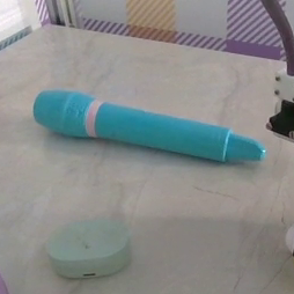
How far apart are the spot at pixel <196, 196> and the spot at pixel <185, 132> in real space, point to point?
[1] 0.066 m
[2] 0.126 m
1
How far apart are the spot at pixel <118, 158> and the spot at pixel <61, 251> in real space, point to point?
[1] 0.148 m
[2] 0.252 m
1
How far apart are the spot at pixel <31, 286> and the spot at pixel <170, 86> in real space, point to point?
[1] 0.447 m
[2] 0.629 m
[3] 0.318 m
[4] 0.884 m
3
Is the spot at pixel <170, 86> in front of the spot at pixel <31, 286>, as seen from the camera?
[1] No
[2] Yes
1
Let me know the depth of the spot at pixel <185, 132>.
[1] 0.243 m
[2] 0.136 m
[3] 0.432 m
[4] 0.077 m
3
Can you tell how far the spot at pixel <118, 158> is from the camera?
[1] 0.698 m
[2] 0.454 m
2
